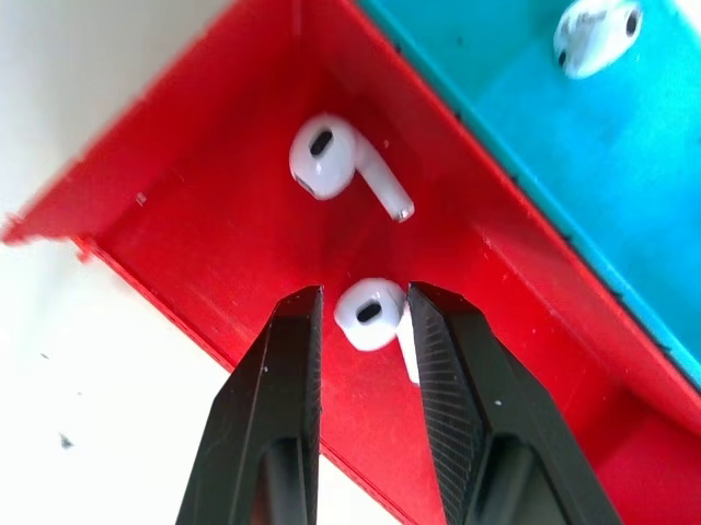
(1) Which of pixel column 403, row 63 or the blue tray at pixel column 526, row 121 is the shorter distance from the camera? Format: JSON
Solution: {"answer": "pixel column 403, row 63"}
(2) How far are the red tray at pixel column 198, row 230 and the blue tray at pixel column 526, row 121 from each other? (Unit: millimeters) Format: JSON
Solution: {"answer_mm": 99}
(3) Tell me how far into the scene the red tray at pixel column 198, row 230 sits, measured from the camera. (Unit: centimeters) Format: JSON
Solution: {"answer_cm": 11.9}
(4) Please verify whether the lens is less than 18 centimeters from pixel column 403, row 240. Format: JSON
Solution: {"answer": true}
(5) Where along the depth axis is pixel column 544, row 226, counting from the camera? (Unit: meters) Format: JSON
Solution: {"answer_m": 0.087}
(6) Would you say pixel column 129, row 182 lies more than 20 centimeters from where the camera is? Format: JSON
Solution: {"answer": false}
